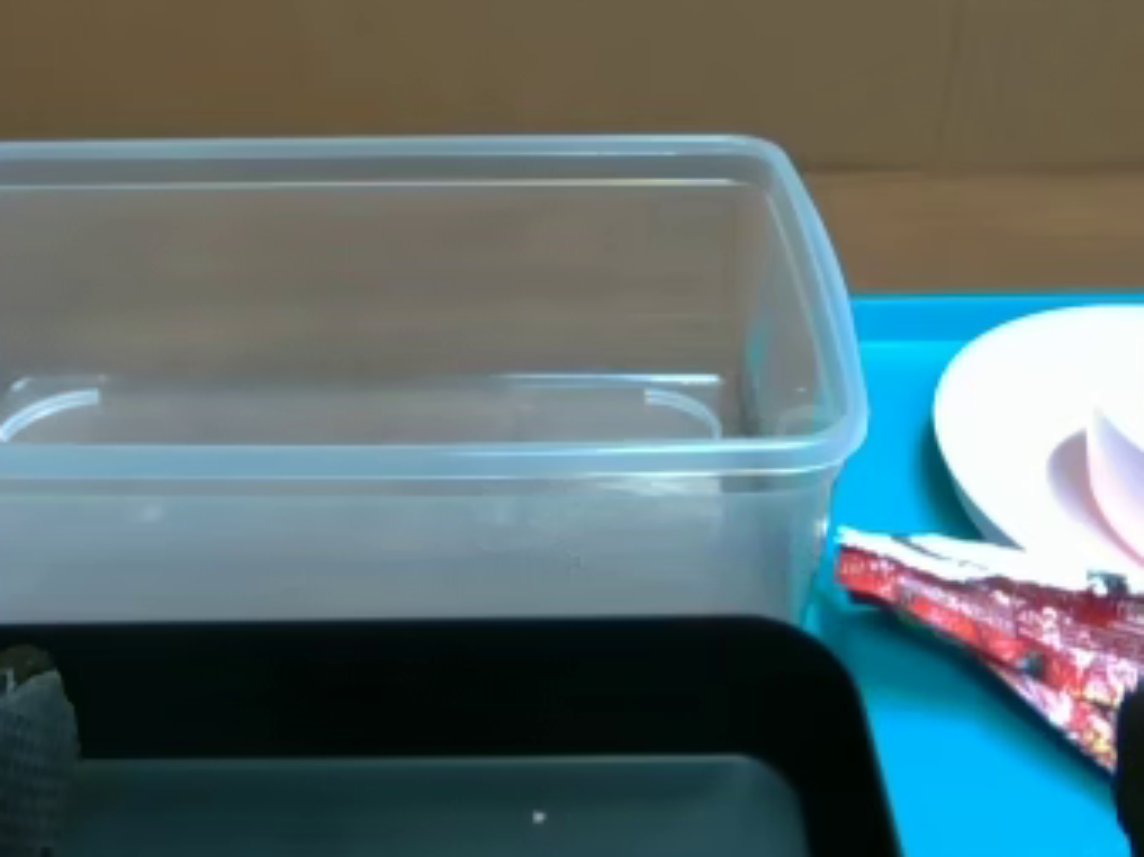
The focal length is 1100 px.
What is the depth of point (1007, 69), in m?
0.579
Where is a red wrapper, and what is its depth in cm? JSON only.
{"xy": [1064, 629], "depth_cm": 28.1}
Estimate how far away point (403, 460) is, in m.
0.244
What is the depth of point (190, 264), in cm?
41.5
